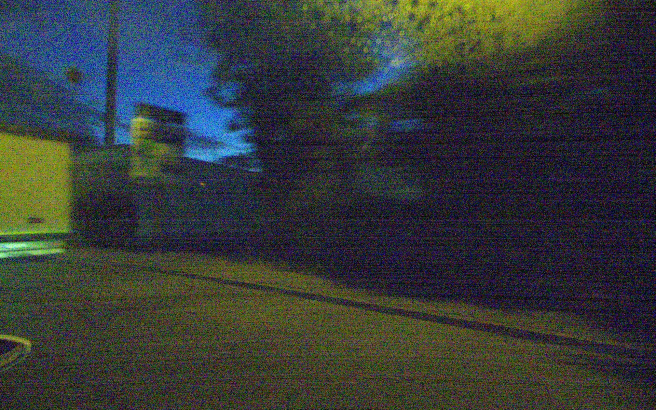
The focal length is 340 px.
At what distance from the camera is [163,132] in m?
13.3

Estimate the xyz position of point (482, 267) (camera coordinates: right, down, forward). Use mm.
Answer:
(2702, 949, 5869)

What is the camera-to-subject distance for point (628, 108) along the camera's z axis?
4862 mm

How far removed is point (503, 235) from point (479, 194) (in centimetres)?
78

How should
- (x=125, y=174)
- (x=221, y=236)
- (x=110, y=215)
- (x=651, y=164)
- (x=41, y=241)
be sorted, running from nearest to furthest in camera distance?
1. (x=651, y=164)
2. (x=41, y=241)
3. (x=110, y=215)
4. (x=125, y=174)
5. (x=221, y=236)

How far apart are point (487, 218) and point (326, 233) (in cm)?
386

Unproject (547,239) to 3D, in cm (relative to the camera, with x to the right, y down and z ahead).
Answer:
(343, 42, 525)

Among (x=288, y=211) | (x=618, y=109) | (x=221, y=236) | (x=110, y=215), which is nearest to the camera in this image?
(x=618, y=109)

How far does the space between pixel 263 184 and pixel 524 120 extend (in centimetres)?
669

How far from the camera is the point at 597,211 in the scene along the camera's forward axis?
5.03m

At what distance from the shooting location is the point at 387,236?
7397 mm

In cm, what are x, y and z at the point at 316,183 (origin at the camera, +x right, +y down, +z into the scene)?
(-32, -69, 880)

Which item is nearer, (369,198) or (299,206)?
(369,198)

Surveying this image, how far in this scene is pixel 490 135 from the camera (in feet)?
17.6

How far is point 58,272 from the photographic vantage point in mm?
8515

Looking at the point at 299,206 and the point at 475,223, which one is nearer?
the point at 475,223

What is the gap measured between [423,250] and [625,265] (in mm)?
3126

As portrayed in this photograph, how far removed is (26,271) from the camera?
8633 mm

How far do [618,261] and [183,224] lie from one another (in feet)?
59.1

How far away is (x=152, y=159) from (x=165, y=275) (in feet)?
21.6

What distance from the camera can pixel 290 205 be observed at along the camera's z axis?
9003 millimetres

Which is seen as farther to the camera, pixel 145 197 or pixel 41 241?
pixel 145 197

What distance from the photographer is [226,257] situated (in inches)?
420
